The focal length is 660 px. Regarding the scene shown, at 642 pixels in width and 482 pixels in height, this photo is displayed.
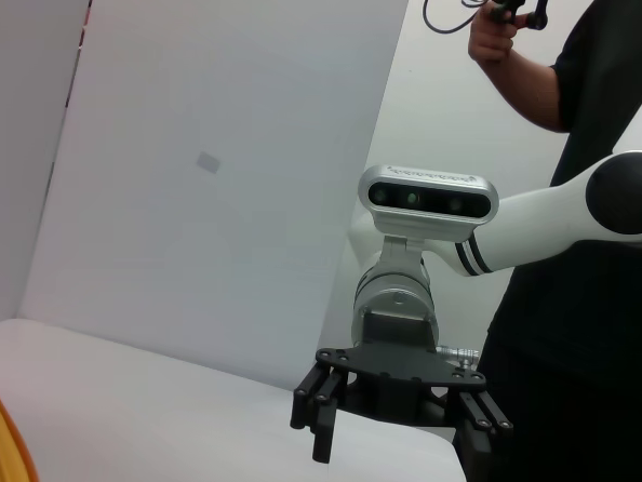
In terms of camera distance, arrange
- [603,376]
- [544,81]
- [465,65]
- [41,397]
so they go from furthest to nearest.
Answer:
[465,65] → [544,81] → [603,376] → [41,397]

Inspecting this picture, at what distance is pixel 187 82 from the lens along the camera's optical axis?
2.787 feet

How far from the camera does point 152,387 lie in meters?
0.744

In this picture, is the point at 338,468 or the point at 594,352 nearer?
the point at 338,468

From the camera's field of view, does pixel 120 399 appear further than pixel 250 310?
No

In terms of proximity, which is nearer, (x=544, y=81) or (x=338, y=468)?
(x=338, y=468)

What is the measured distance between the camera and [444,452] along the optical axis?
0.786 metres

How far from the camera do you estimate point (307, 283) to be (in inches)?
34.01

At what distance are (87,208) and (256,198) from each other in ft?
0.729

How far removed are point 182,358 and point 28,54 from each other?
0.412 meters

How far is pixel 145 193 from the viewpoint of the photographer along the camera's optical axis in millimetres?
861

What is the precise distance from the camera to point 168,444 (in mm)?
611

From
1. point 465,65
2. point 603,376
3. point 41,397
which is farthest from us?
point 465,65

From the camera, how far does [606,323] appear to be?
772 mm

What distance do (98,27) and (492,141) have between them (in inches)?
38.83

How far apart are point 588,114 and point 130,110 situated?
587 mm

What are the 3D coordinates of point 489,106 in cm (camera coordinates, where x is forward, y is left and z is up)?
(155.0, -39.2, 31.5)

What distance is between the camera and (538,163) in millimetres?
1558

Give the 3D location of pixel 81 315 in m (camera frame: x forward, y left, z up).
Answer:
(0.870, 0.316, -0.098)

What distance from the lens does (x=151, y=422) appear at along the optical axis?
65.0 centimetres

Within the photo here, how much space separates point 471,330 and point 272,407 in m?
1.078

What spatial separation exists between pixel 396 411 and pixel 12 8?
0.590 metres

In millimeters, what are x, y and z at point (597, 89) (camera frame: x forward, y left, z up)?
(843, -348, 192)
